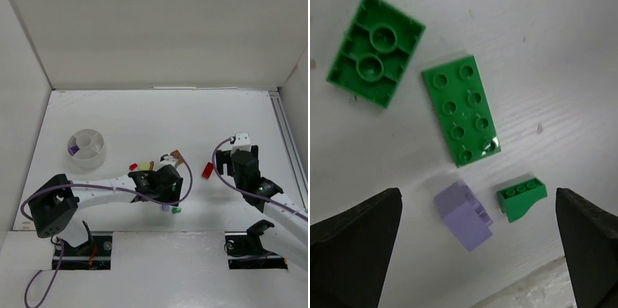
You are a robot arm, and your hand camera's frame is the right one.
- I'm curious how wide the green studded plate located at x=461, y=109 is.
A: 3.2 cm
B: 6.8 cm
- A: 3.2 cm
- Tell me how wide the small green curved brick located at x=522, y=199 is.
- 2.0 cm
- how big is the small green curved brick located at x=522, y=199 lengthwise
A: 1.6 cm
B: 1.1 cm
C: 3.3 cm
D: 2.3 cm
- C: 3.3 cm
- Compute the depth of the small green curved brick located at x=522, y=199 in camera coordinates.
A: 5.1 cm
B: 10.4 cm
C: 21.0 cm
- C: 21.0 cm
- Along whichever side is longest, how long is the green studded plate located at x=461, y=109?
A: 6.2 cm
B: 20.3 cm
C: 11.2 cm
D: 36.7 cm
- A: 6.2 cm
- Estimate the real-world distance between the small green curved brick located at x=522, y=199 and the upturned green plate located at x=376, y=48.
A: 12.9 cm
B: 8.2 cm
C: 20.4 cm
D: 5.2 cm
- A: 12.9 cm
